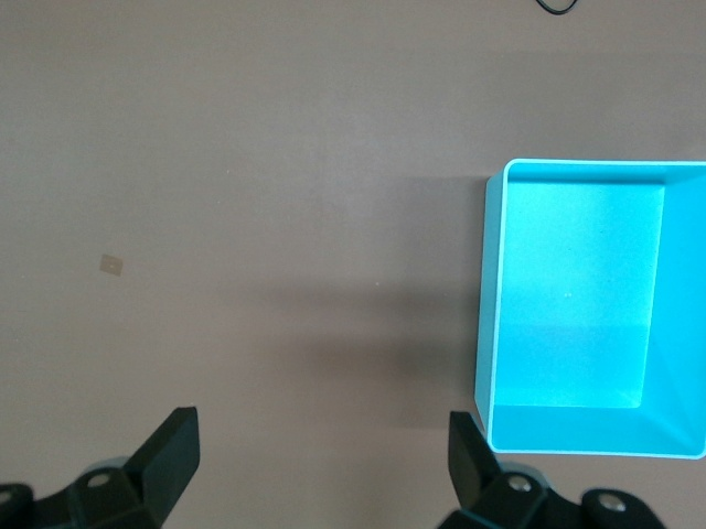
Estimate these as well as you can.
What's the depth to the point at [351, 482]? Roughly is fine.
59 centimetres.

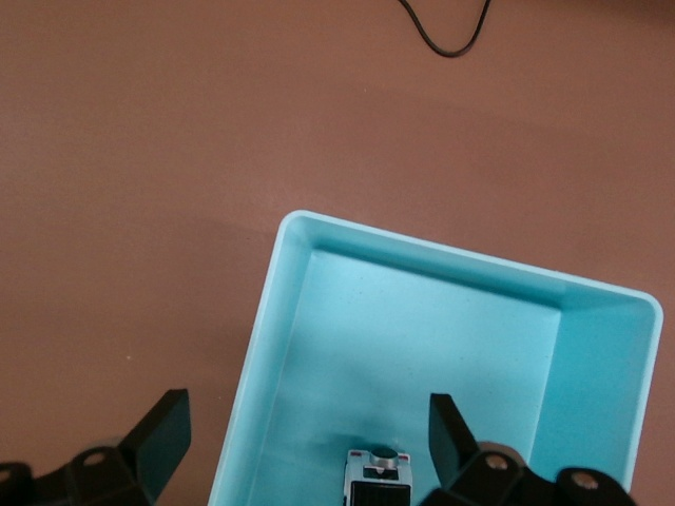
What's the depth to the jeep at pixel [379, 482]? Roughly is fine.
29 centimetres.

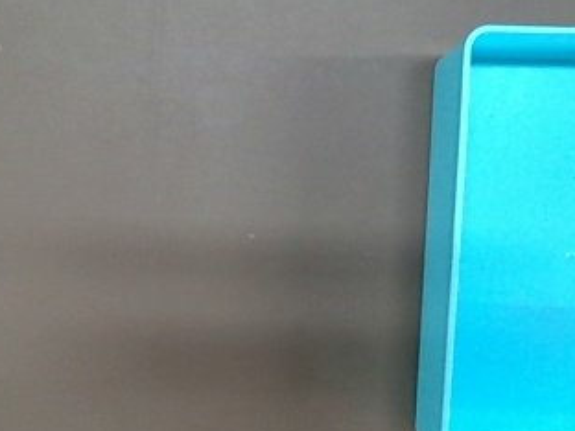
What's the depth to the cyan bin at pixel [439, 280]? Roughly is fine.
50 centimetres.

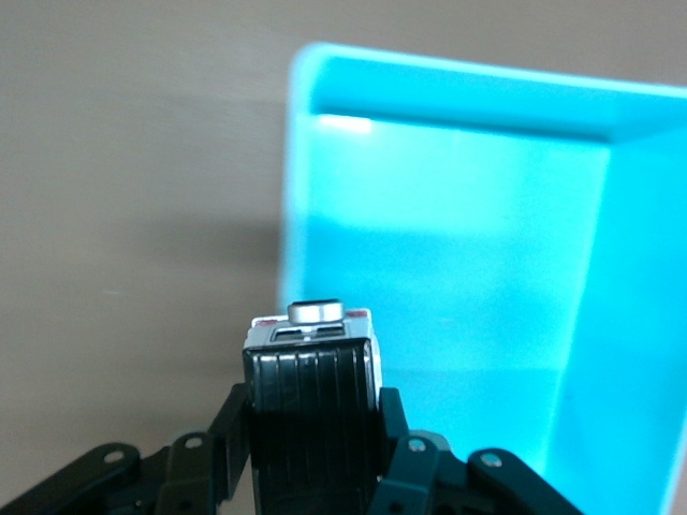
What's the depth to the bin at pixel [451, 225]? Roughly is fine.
31 centimetres.

